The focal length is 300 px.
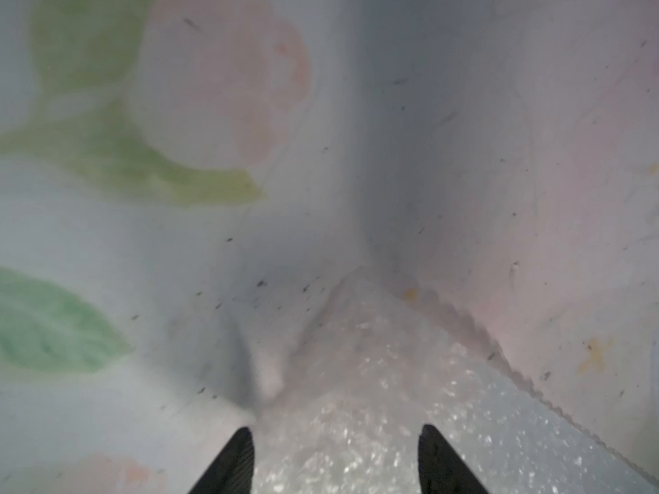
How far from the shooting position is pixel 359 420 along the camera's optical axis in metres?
0.112

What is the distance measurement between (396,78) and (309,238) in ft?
0.175

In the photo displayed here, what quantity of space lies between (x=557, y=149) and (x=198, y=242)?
0.433ft

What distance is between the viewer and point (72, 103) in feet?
0.248

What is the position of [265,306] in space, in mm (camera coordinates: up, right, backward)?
(-19, -21, -99)

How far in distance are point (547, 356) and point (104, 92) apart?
0.190 meters

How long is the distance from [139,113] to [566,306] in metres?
0.176

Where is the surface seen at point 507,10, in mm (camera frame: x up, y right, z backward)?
(71, 57, -97)

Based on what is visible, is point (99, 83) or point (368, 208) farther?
point (368, 208)

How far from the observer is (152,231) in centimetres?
8.6

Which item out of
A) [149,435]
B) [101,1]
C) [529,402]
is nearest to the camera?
[101,1]

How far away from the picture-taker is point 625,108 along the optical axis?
11.7cm

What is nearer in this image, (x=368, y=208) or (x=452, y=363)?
(x=368, y=208)

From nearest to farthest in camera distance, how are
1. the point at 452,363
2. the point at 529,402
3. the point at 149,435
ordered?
the point at 149,435 → the point at 452,363 → the point at 529,402

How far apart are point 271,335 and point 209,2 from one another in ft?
0.291

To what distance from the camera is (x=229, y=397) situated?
102mm

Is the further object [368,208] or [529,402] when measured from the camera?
[529,402]

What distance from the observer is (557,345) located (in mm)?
139

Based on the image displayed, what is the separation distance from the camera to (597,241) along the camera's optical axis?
0.425 feet

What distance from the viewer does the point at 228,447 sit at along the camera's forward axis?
85 millimetres

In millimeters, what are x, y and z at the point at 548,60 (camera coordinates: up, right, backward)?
(60, 76, -104)

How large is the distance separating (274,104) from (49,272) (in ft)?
0.242

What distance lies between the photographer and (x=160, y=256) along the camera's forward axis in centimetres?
8.8
